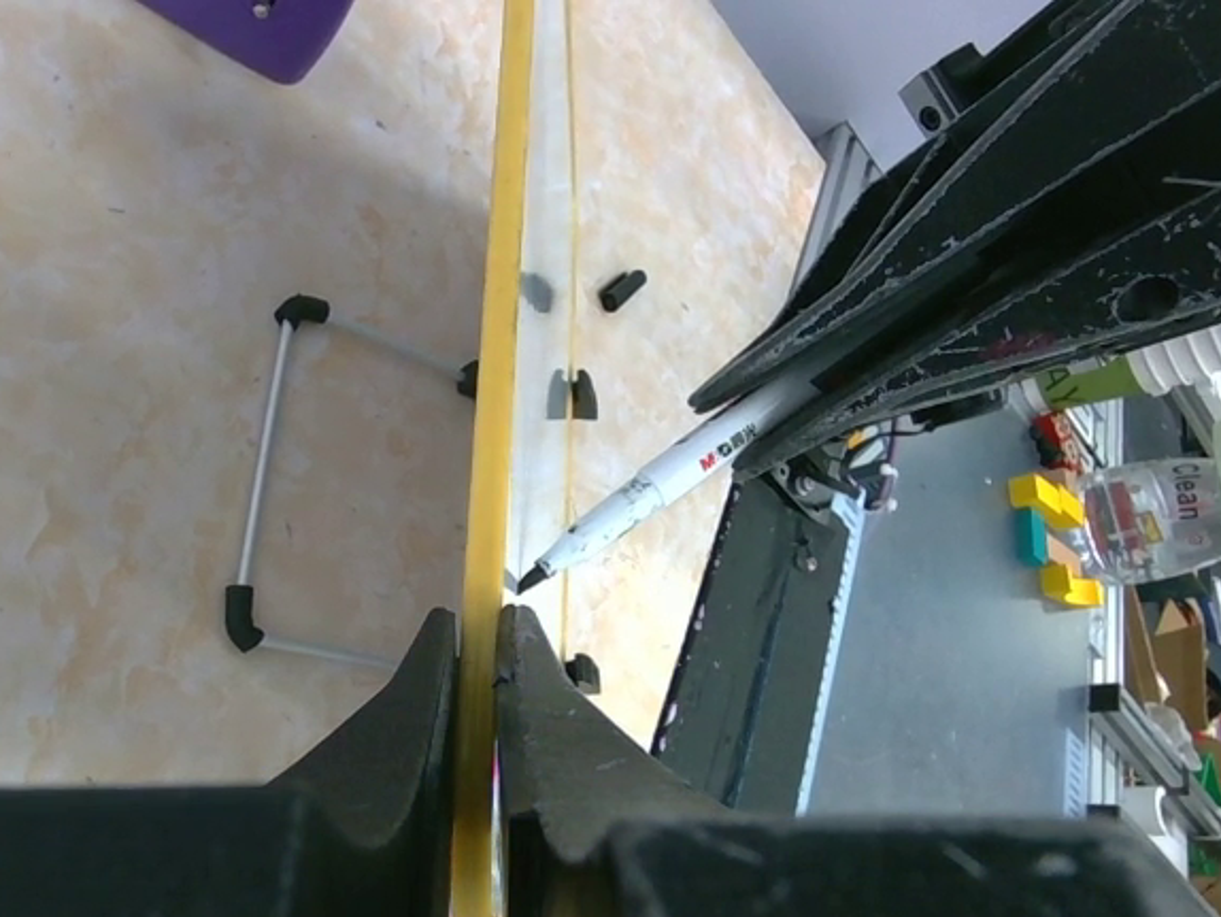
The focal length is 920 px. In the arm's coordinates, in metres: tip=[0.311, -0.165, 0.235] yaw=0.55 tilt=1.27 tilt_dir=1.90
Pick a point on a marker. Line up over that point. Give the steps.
Marker: at (700, 456)
Where the gripper would land: (110, 733)
Error right in the picture: about 0.054 m
Error up in the picture: about 0.043 m
Picture right, in the arm's axes = (cos(yaw), sin(yaw)) = (cos(0.55), sin(0.55)) = (0.853, 0.523)
Picture up, in the arm's axes = (-sin(yaw), cos(yaw)) = (-0.523, 0.853)
Move = error right * picture right + error up * picture up = 0.054 * (0.853, 0.523) + 0.043 * (-0.523, 0.853) = (0.024, 0.065) m
Target = tip + move = (0.311, -0.165) + (0.024, 0.065) = (0.335, -0.100) m
Distance to move = sqrt(0.024^2 + 0.065^2) = 0.069 m
Lined up before the move (within 0.02 m)? 0.069 >= 0.02, so no
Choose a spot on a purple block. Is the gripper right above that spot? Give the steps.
Purple block: at (275, 43)
Where the gripper would land: (110, 733)
Error right in the picture: about 0.023 m
Error up in the picture: about 0.296 m
Picture right, in the arm's axes = (cos(yaw), sin(yaw)) = (cos(0.55), sin(0.55)) = (0.853, 0.523)
Picture up, in the arm's axes = (-sin(yaw), cos(yaw)) = (-0.523, 0.853)
Move = error right * picture right + error up * picture up = 0.023 * (0.853, 0.523) + 0.296 * (-0.523, 0.853) = (-0.135, 0.265) m
Target = tip + move = (0.311, -0.165) + (-0.135, 0.265) = (0.176, 0.100) m
Distance to move = sqrt((-0.135)^2 + 0.265^2) = 0.297 m
Lined up (within 0.02 m)? 0.297 >= 0.02, so no
